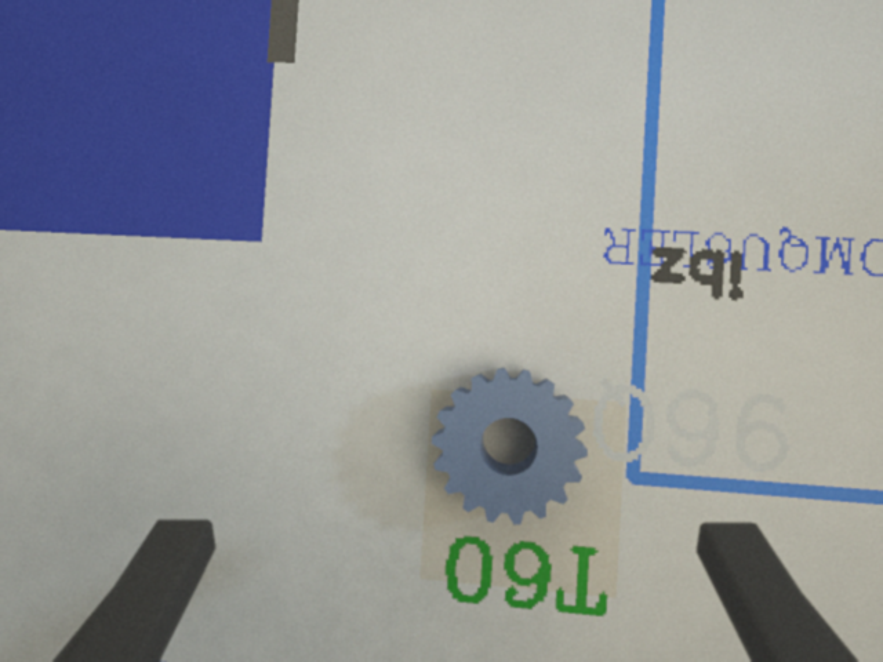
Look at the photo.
**Question:** how much distance between gripper fingers and the gear
Answer in mm.
**Answer:** My estimate: 55 mm.

**Question:** how much distance between gripper fingers and pixel 780,130
Answer in mm.
**Answer:** My estimate: 145 mm.

**Question:** how much distance between gripper fingers and pixel 838,135
Answer in mm.
**Answer:** My estimate: 153 mm.

**Question:** how much distance between gripper fingers and pixel 217,410
Answer in mm.
**Answer:** My estimate: 107 mm.

